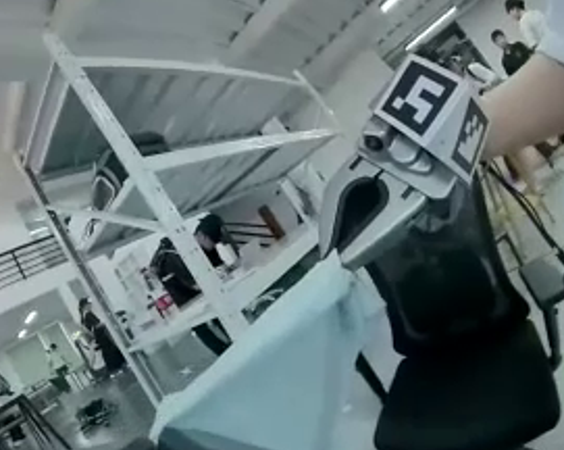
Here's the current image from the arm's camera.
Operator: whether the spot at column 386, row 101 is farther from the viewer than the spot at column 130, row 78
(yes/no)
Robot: no
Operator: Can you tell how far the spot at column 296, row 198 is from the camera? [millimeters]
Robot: It's about 2730 millimetres away.
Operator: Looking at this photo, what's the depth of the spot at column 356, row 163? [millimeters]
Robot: Close to 335 millimetres.
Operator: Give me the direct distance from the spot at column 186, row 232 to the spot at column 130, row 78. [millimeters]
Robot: They're about 680 millimetres apart.
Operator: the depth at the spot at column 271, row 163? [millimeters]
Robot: I'd say 1864 millimetres.
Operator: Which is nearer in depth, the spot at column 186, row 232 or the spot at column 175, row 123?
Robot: The spot at column 186, row 232 is closer to the camera.
